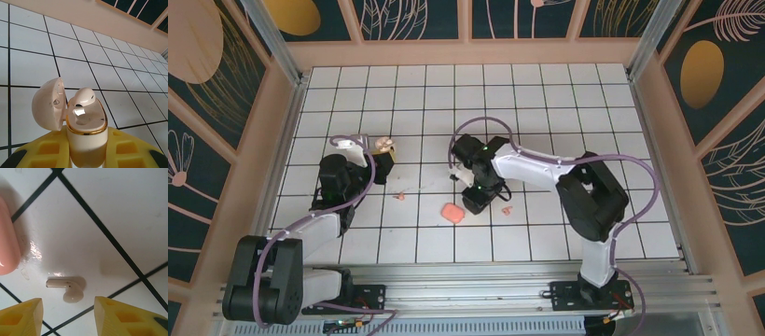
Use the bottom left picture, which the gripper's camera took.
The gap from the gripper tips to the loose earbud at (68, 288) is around 2.0 cm.
